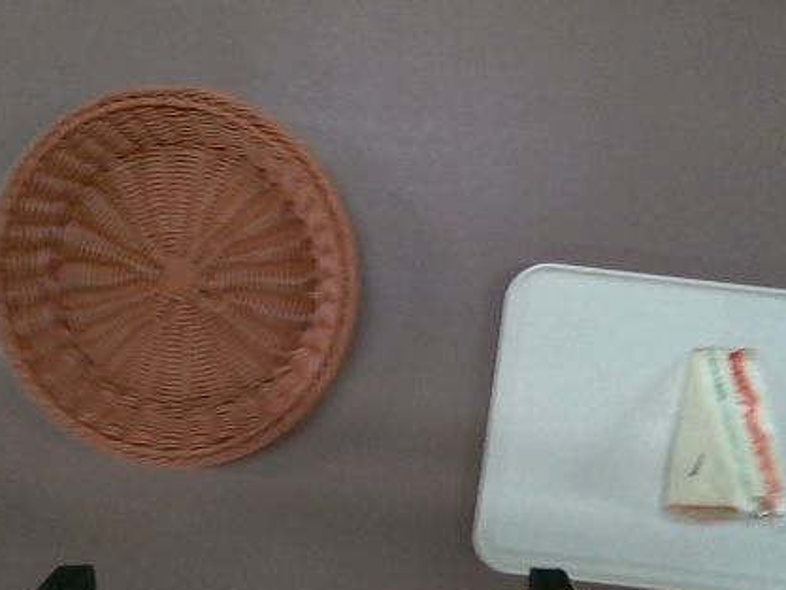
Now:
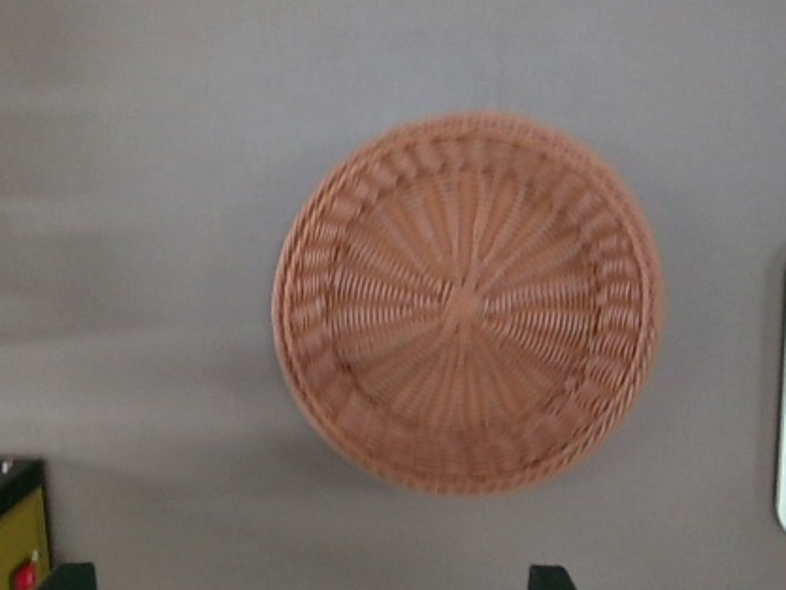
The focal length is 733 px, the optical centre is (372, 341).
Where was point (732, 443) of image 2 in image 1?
[438, 460]
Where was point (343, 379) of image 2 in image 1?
[58, 333]
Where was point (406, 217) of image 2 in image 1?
[139, 184]
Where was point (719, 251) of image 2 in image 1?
[442, 266]
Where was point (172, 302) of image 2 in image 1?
out of view
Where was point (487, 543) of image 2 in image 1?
[188, 522]
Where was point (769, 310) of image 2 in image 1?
[486, 332]
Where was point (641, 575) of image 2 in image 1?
[337, 581]
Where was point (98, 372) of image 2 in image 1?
out of view
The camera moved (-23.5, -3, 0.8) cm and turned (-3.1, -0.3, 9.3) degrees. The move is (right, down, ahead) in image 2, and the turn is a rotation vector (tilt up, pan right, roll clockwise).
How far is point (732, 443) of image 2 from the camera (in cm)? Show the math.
Same point in image 1: (438, 460)
Lens distortion: small
Corrected for the turn = (438, 460) rotated by (3.1, 0.3, -9.3) degrees = (456, 407)
Shift in x = 456 − 732 = -276 px
Pixels from centre = 456 − 372 = 84 px
Depth = (focal length × move right − pixels from centre × move ahead) / shift = (733 × (-23.5) − 84 × 0.8) / (-276) = (-17225.5 − 67.2) / (-276) = -17292.7 / (-276) = 62.7 cm
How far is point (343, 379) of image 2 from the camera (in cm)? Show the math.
Same point in image 1: (58, 333)
Lens distortion: small
Corrected for the turn = (58, 333) rotated by (3.1, 0.3, -9.3) degrees = (62, 344)
Shift in x = 62 − 343 = -281 px
Pixels from centre = 62 − 372 = -310 px
Depth = (focal length × move right − pixels from centre × move ahead) / shift = (733 × (-23.5) − (-310) × 0.8) / (-281) = (-17225.5 − (-248)) / (-281) = -16977.5 / (-281) = 60.4 cm
